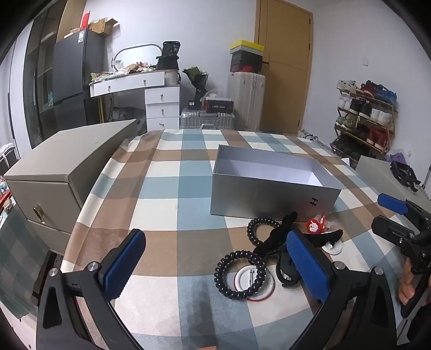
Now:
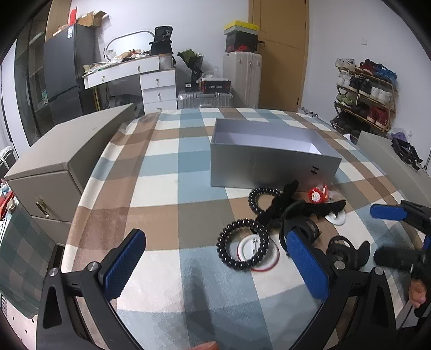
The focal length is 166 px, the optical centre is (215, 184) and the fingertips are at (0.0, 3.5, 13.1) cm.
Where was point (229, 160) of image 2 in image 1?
[230, 190]
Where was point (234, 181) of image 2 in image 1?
[234, 210]
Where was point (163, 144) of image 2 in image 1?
[165, 166]
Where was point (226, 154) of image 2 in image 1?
[227, 184]
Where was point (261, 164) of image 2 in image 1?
[261, 195]
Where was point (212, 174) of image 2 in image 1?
[212, 202]
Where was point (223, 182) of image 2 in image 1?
[223, 211]
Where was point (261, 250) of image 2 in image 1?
[257, 281]
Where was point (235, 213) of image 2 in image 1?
[233, 243]
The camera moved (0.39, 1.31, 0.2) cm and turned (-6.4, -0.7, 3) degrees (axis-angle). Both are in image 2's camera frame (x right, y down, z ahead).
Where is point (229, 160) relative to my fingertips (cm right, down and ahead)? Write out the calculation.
Same point in image 1: (230, 190)
Lens distortion: small
Without the rotation = (230, 190) rotated by (6.4, 0.7, -3) degrees = (232, 171)
Parallax in y = 171 - 160 = 11 px
Pixels from centre = 171 - 184 = -13 px
Depth = (focal length * move down - pixels from centre * move ahead) / parallax = (166 * 1.31 - (-13) * 0.2) / 11 = (217.46 - (-2.6)) / 11 = 220.06 / 11 = 20.0 cm
Right of the camera = (x - centre x) * depth / focal length = (229 - 215) * 20.0 / 166 = 1.7 cm
Down from the camera = (y - centre y) * depth / focal length = (160 - 184) * 20.0 / 166 = -2.9 cm
From the fingertips = (right, down, depth) - fingertips = (1.7, -2.9, 20.0) - (0.0, 3.5, 13.1) = (1.7, -6.4, 6.9) cm
Between the fingers? no
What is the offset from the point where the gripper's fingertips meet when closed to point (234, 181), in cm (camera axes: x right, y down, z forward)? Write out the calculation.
Same point in image 1: (234, 210)
Lens distortion: small
Without the rotation = (234, 210) rotated by (6.4, 0.7, -3) degrees = (237, 190)
Parallax in y = 190 - 181 = 9 px, too small to triangulate
Depth ≈ 21.6 cm
Right of the camera = (x - centre x) * depth / focal length = (234 - 215) * 21.6 / 166 = 2.5 cm
Down from the camera = (y - centre y) * depth / focal length = (181 - 184) * 21.6 / 166 = -0.4 cm
From the fingertips = (right, down, depth) - fingertips = (2.5, -0.4, 21.6) - (0.0, 3.5, 13.1) = (2.5, -3.9, 8.5) cm
Between the fingers? no
